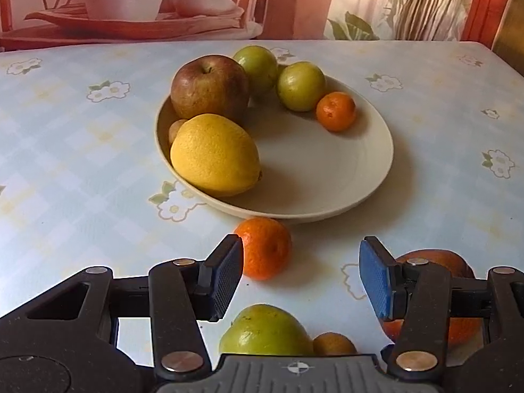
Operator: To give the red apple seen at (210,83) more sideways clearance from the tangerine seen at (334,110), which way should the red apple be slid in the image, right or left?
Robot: left
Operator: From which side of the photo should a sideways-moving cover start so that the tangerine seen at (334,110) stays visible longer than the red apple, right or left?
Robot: left
